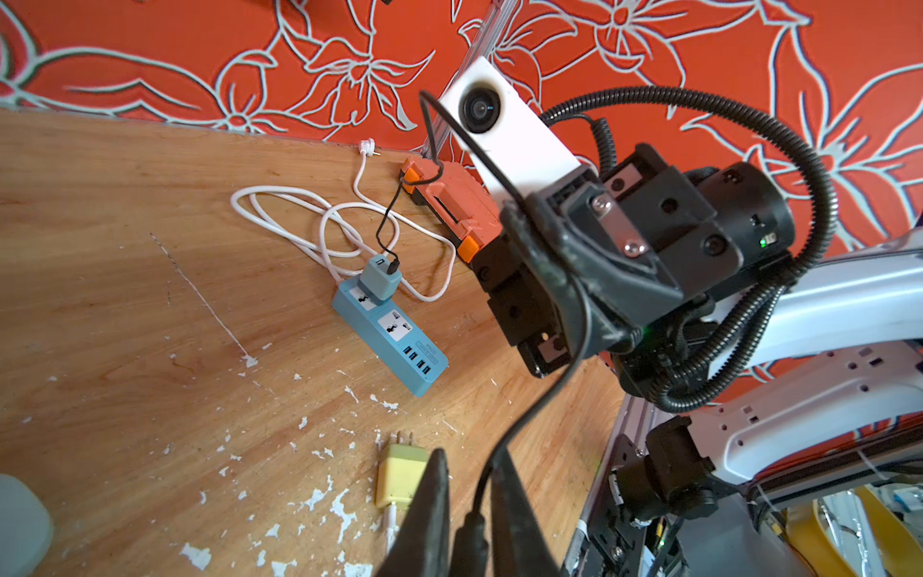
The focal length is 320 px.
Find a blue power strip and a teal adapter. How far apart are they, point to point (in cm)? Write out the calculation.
Blue power strip: at (390, 330), depth ≈ 38.8 cm
Teal adapter: at (380, 277), depth ≈ 37.6 cm
Difference across the image ≈ 6.0 cm
Depth difference = 38.8 − 37.6 = 1.2 cm
Distance = √(difference across the image² + depth difference²) = √(6.0² + 1.2²) = 6.1 cm
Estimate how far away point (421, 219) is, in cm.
64.5
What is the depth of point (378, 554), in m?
0.269
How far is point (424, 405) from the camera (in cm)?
38.3
